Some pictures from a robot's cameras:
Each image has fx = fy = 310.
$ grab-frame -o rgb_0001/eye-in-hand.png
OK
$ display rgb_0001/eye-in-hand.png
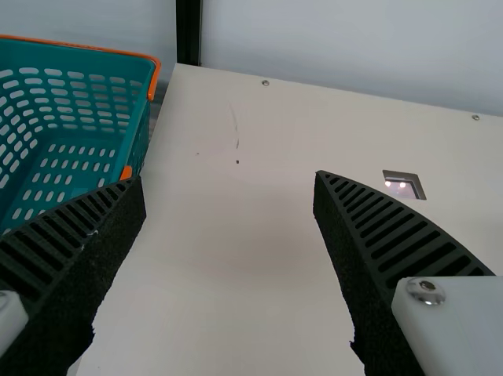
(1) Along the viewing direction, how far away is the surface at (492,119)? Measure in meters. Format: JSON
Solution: {"result_m": 0.624}
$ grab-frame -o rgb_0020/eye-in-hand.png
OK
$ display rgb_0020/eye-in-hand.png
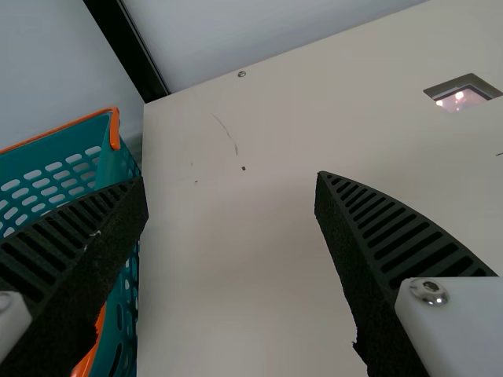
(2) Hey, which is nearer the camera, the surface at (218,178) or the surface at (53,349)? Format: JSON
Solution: {"result": "surface at (53,349)"}
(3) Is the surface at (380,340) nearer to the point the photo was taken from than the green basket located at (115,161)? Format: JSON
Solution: {"result": true}
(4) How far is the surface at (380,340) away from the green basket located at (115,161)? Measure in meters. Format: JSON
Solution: {"result_m": 0.326}
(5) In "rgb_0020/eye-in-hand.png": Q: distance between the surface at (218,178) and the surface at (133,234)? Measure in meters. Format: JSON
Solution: {"result_m": 0.234}
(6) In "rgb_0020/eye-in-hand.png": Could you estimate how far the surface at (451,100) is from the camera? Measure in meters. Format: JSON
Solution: {"result_m": 0.340}
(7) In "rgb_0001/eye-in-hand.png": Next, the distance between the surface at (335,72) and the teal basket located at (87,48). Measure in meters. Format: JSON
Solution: {"result_m": 0.459}
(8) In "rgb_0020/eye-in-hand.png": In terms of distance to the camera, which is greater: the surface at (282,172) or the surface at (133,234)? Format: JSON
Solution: {"result": "surface at (282,172)"}
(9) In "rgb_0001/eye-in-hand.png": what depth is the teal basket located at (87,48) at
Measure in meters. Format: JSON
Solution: {"result_m": 0.487}
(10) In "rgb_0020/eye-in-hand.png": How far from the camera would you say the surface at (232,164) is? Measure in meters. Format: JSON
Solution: {"result_m": 0.365}
